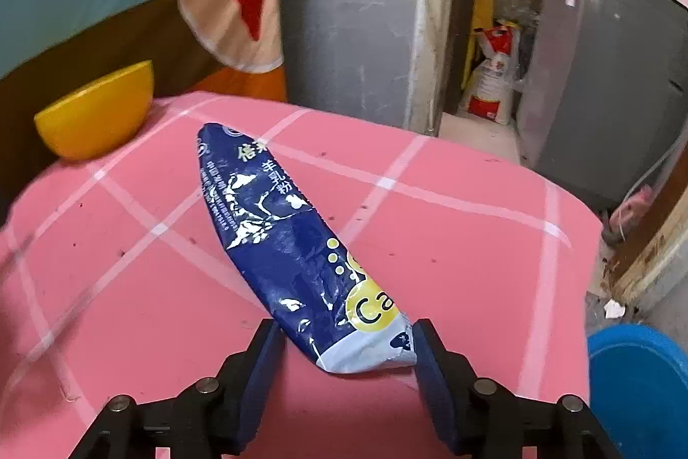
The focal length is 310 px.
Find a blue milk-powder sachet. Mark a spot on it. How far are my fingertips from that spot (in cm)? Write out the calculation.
Where the fingertips would meet: pixel (344, 331), depth: about 12.9 cm
Blue milk-powder sachet: pixel (295, 265), depth: about 12.4 cm
Forward = object depth - fingertip depth = 12.4 - 12.9 = -0.5 cm
Right of the fingertips: about -2.0 cm
Down from the fingertips: about -2.9 cm
Total distance = sqrt(forward^2 + right^2 + down^2) = sqrt((-0.5)^2 + (-2.0)^2 + (-2.9)^2) = 3.6 cm
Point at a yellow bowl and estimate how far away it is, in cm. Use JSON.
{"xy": [99, 117], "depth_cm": 18.8}
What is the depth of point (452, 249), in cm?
15.0
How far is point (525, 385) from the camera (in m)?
0.093
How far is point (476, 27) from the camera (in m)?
1.029
